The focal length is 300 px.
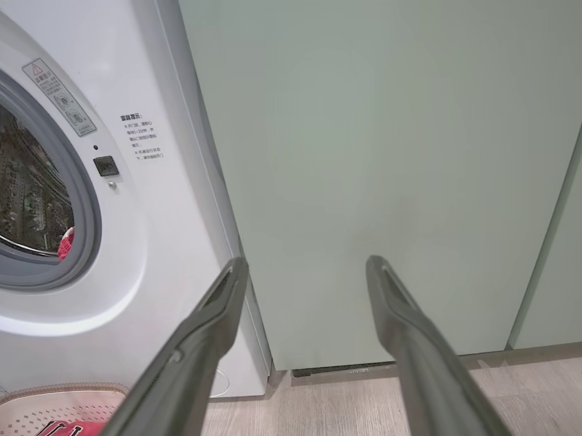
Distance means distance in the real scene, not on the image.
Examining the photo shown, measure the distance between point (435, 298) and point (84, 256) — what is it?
1.737 ft

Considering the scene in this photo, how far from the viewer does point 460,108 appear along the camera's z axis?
32.2 centimetres

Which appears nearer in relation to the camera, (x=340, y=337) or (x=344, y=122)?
(x=344, y=122)

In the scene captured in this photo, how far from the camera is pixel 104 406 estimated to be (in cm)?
49.7

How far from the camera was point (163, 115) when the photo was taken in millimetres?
322

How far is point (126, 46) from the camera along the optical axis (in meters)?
0.293

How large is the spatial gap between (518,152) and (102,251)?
0.559 metres

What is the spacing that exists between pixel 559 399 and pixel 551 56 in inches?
23.12

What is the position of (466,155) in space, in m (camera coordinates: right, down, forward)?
(0.207, -0.074, 0.345)

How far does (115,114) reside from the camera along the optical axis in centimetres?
32.1

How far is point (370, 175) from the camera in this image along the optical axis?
0.358m

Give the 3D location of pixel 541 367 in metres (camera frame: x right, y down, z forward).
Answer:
(0.512, 0.306, 0.546)

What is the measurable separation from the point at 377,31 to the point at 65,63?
303 mm

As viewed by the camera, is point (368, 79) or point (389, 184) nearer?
point (368, 79)

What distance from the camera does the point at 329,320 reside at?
471 millimetres

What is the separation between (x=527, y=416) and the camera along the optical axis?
471mm

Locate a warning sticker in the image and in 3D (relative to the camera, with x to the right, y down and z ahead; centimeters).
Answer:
(59, 96), at (-25.0, -13.1, 33.5)
